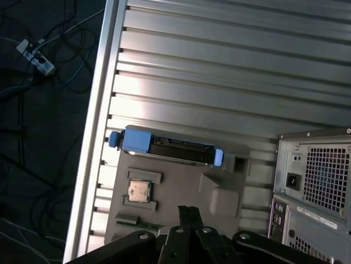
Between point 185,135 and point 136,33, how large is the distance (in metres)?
0.20

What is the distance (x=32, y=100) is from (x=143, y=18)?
1.08 metres

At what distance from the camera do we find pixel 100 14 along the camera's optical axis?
122.4 centimetres

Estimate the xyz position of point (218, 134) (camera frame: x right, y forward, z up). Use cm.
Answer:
(7.5, 37.9, 0.0)

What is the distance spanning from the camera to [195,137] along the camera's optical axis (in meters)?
0.38

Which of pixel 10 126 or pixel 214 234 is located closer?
pixel 214 234

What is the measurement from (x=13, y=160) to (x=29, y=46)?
24.70 inches

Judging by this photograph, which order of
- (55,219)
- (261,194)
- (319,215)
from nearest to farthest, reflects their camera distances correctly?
(319,215)
(261,194)
(55,219)

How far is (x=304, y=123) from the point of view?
383 mm

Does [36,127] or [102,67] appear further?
[36,127]

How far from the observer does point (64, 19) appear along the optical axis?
4.010 feet

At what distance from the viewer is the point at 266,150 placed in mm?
379

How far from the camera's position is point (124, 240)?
101mm

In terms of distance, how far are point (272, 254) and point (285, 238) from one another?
26.7cm

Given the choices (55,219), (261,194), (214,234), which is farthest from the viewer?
(55,219)

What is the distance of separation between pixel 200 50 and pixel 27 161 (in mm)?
1191

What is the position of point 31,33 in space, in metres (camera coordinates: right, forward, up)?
(-0.815, 1.214, 0.573)

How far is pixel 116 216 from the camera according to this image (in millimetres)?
343

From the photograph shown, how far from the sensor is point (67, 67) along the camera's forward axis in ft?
3.96

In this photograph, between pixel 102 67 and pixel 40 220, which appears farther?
pixel 40 220

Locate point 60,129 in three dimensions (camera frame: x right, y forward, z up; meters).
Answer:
(-0.629, 1.180, 0.031)

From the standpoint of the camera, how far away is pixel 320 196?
0.915 feet

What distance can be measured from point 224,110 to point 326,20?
25.2 cm
